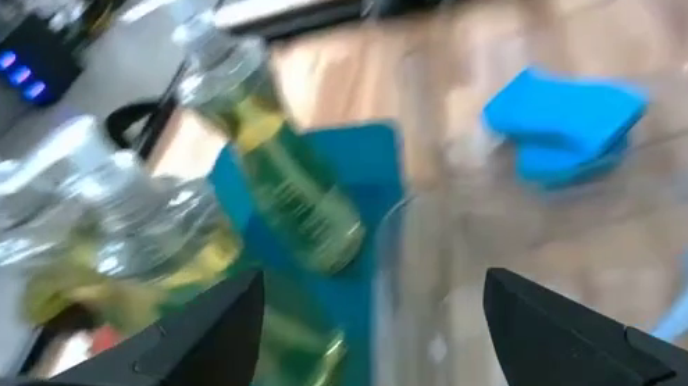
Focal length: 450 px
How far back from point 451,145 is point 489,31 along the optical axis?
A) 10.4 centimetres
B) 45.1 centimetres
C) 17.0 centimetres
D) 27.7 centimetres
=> A
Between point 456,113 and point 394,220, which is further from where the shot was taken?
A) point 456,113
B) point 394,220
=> A
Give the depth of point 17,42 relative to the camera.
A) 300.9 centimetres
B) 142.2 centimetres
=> A
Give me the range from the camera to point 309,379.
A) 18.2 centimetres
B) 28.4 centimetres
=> B
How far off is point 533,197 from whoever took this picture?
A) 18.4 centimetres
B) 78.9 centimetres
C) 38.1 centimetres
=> C
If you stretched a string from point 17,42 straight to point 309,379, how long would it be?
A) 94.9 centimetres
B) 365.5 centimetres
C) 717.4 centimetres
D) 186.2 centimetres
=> B
